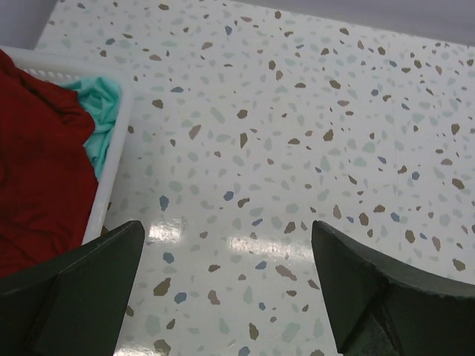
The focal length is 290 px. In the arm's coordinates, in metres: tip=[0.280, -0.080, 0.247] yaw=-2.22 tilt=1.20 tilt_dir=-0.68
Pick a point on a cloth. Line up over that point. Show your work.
Cloth: pixel (48, 182)
Where the gripper would land: (218, 264)
Gap right in the picture ~ -0.182 m
Gap up in the picture ~ 0.076 m
Picture right, in the arm's axes = (cos(yaw), sin(yaw)) = (cos(-2.22), sin(-2.22)) = (-0.605, -0.797)
Picture up, in the arm's axes = (-sin(yaw), cos(yaw)) = (0.797, -0.605)
Move = gap right * picture right + gap up * picture up = -0.182 * (-0.605, -0.797) + 0.076 * (0.797, -0.605) = (0.171, 0.099) m
New position = tip + move = (0.280, -0.080) + (0.171, 0.099) = (0.451, 0.019) m
Distance to move = sqrt(0.171**2 + 0.099**2) = 0.198 m
Lined up already (within 0.02 m)? 0.198 >= 0.02, so no
